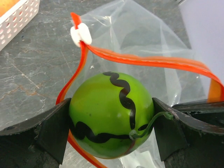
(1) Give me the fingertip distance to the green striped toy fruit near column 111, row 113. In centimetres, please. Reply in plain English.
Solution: Measured from the fingertips, the green striped toy fruit near column 111, row 113 is 5.2 centimeters away.
